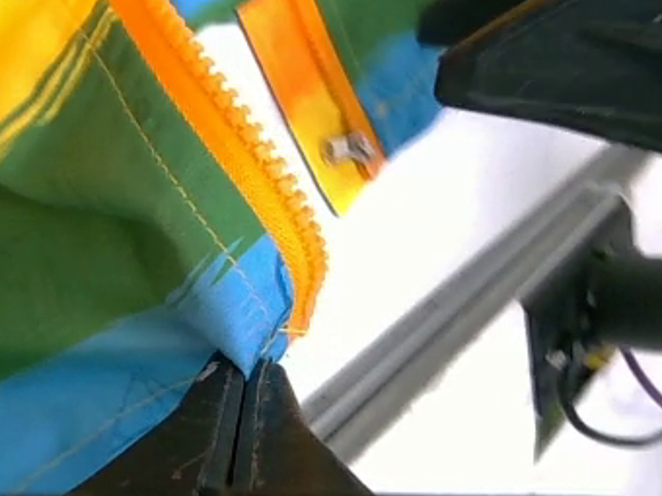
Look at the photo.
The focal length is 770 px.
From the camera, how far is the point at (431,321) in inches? about 14.5 inches
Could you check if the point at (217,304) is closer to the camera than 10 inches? yes
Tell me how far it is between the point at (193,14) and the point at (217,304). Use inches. about 3.7 inches
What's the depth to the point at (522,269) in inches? about 17.7 inches
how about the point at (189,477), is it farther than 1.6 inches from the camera yes
